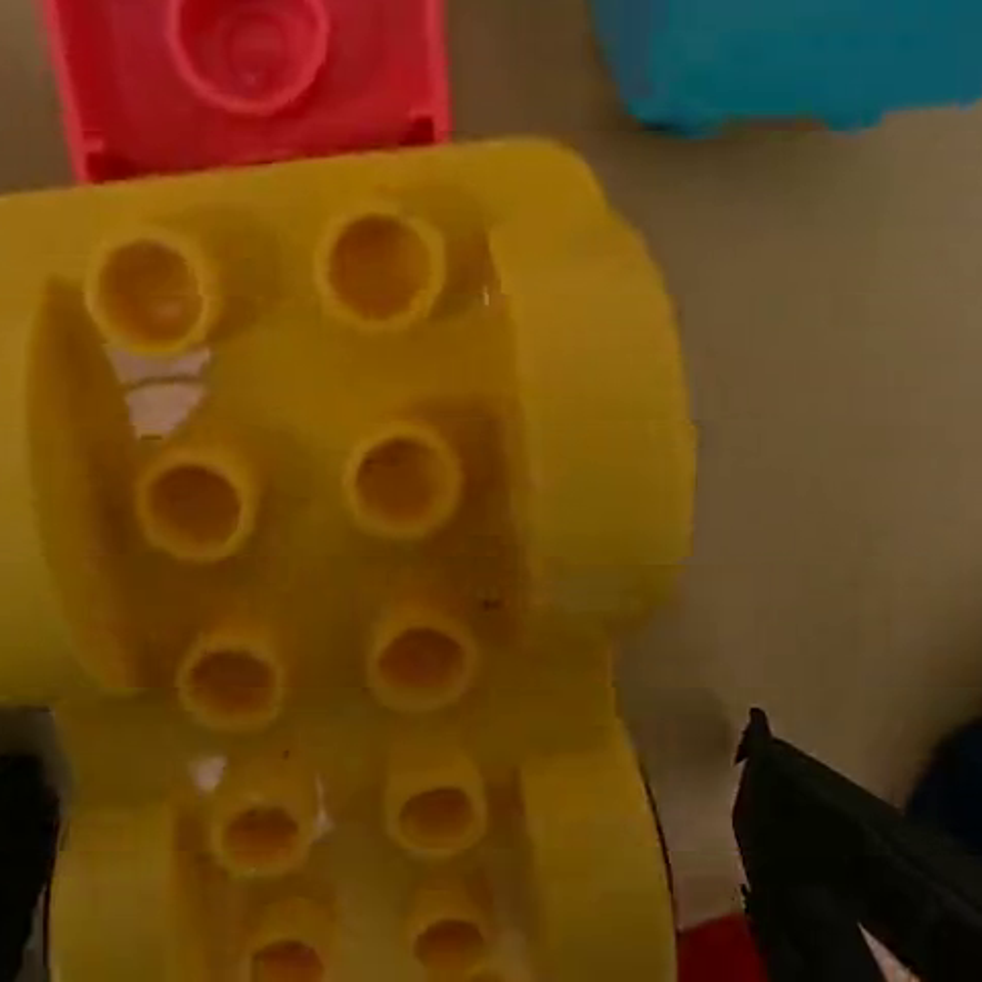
In this photo, which edge of the red block @ column 172, row 82 faces toward the light-blue block @ column 700, row 66: left or right? -> right
Claim one: the light-blue block @ column 700, row 66 sits left of the yellow block @ column 314, row 602. Claim two: the light-blue block @ column 700, row 66 sits right of the yellow block @ column 314, row 602. Which claim is true, the first claim or the second claim? -> the second claim
If a level laser beam moves downward across the image from its top, which of the red block @ column 172, row 82 or the yellow block @ column 314, row 602 does it cross first? -> the red block
